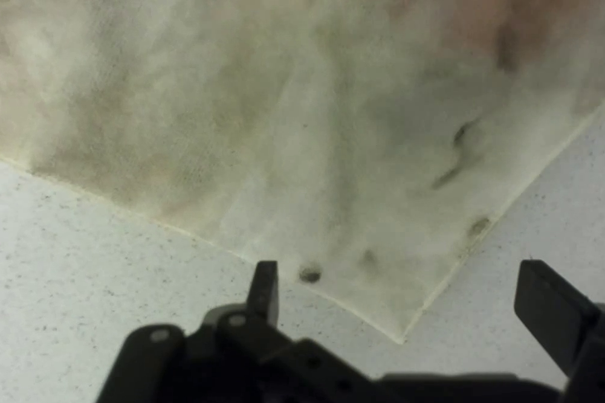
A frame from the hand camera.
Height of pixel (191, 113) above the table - 0mm.
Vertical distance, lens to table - 229mm.
